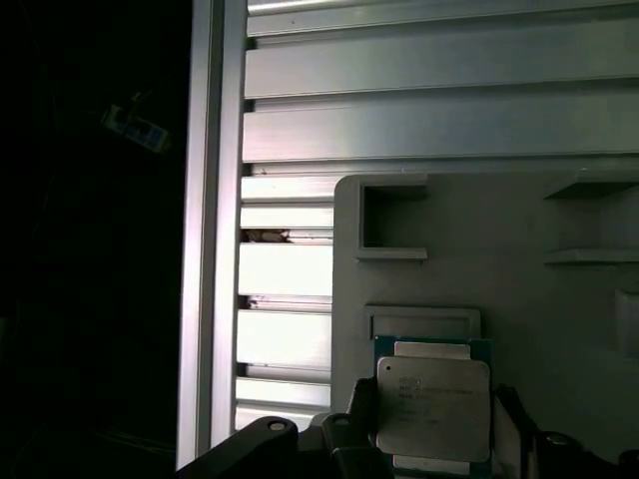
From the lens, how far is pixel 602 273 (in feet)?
0.61

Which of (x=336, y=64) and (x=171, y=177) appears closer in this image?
(x=336, y=64)

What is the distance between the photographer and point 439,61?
218 millimetres

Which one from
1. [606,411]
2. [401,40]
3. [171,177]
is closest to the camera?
[606,411]

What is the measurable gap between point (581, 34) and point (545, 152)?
0.06 metres

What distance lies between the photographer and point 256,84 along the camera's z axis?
0.24m

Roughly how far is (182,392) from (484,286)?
18.0 centimetres

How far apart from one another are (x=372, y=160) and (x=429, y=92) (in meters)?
0.05

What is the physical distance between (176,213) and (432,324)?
37.80 inches

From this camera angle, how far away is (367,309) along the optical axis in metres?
0.20

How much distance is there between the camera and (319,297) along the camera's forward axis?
0.739ft

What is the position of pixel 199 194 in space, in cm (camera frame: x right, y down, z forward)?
(-7.1, -3.2, 23.6)

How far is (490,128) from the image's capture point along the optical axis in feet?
0.69

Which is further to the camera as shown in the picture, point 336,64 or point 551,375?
point 336,64

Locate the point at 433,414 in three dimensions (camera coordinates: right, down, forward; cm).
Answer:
(4.1, 5.9, 13.8)

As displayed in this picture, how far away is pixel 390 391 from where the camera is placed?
0.14 meters

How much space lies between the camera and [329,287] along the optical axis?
0.731ft

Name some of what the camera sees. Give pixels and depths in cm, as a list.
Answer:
- grey fixture plate [558, 298]: 18.9 cm
- cpu [431, 407]: 13.9 cm
